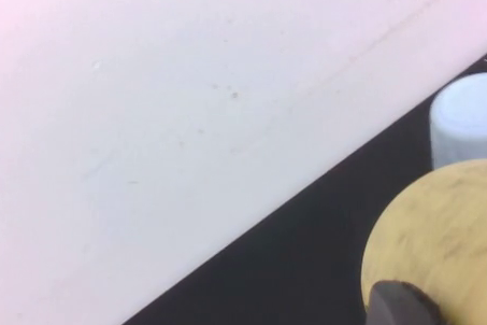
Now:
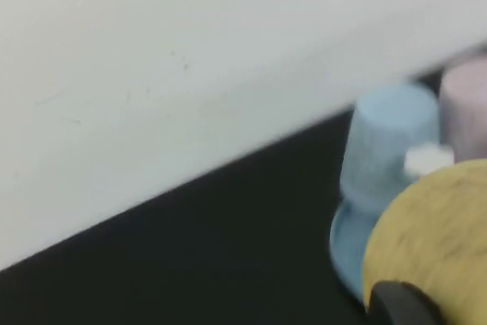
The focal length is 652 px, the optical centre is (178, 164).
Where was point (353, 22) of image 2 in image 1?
out of view
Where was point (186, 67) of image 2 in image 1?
[236, 96]
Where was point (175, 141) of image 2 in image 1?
[244, 174]
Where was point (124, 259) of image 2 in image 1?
[213, 315]
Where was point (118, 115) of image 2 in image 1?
[174, 164]
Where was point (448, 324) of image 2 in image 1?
on the gripper
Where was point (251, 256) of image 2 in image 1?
[350, 295]
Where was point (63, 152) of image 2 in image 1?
[125, 214]
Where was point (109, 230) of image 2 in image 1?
[193, 283]
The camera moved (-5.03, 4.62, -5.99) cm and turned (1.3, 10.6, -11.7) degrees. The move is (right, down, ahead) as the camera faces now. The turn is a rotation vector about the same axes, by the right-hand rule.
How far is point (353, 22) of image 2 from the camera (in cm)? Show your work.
Same point in image 1: out of view, so can't triangulate
Depth by eye ≈ 66.4 cm
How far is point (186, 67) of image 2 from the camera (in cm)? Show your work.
Same point in image 1: (236, 96)
Lens distortion: small
Without the rotation = (236, 96) rotated by (-1.3, -10.6, 11.7) degrees = (127, 112)
Parallax in x = 127 − 186 = -59 px
Pixels from centre = 127 − 178 = -51 px
Depth = (focal length × move right − pixels from centre × move ahead) / parallax = (652 × (-5.03) − (-51) × (-5.99)) / (-59) = (-3279.56 − 305.49) / (-59) = -3585.05 / (-59) = 60.8 cm
